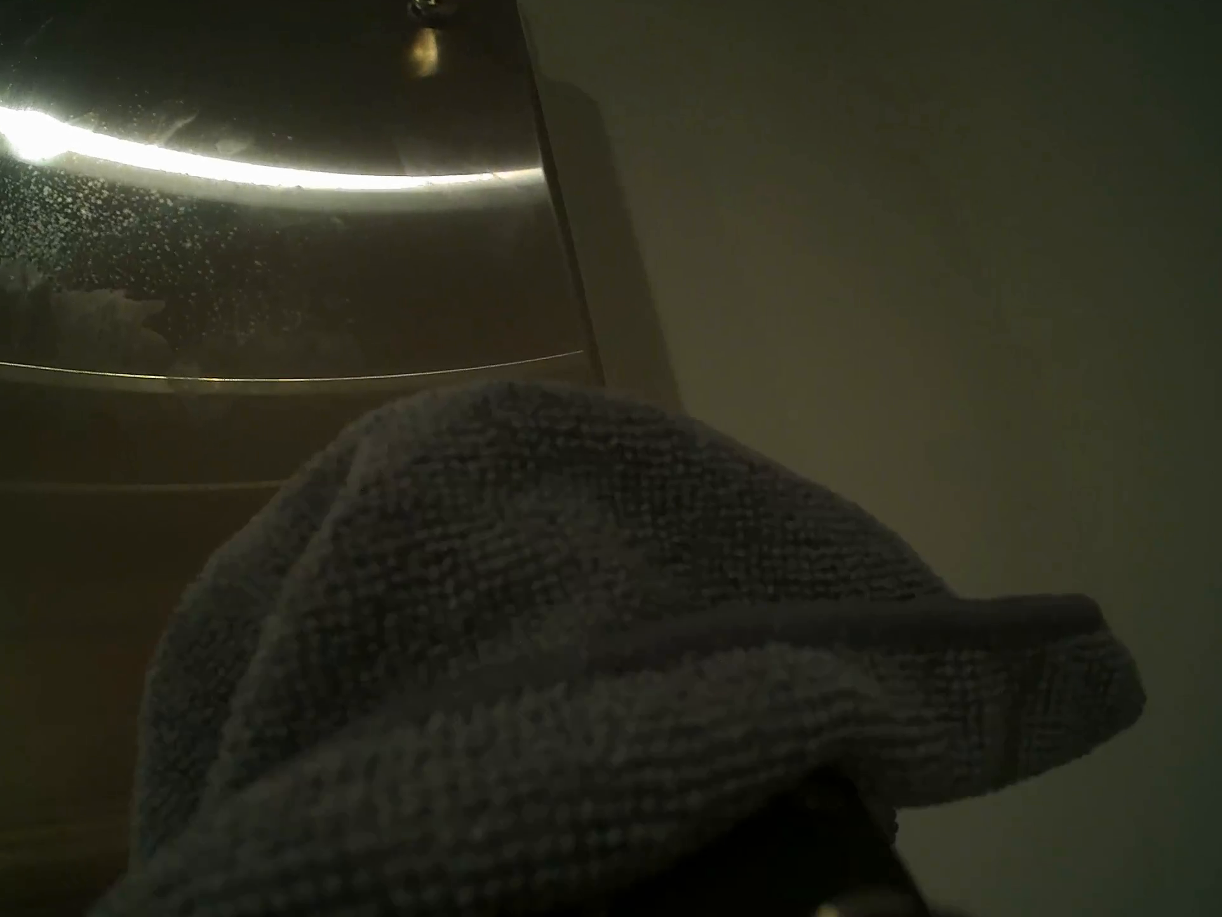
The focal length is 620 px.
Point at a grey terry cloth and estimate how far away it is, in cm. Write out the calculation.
Pixel: (533, 635)
Edges: (392, 404), (599, 892)
Apparent size = sqrt((599 - 392)**2 + (892 - 404)**2) = 530 px
True size ~ 6.0 cm
Depth = focal length * true size / apparent size = 620 * 6.0 / 530 = 7.0 cm
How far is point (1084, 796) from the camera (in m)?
0.256
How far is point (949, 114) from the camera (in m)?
0.343
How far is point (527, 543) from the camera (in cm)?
7.0
